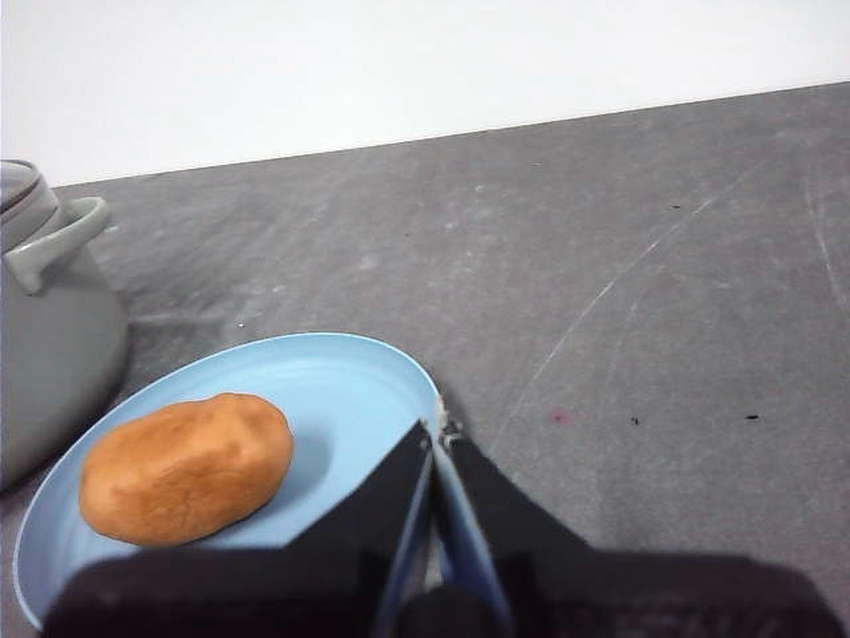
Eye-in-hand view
I'm about to grab the potato at pixel 187,468. How wide is it (m)? No need to be exact. Format: JSON
Answer: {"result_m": 0.06}
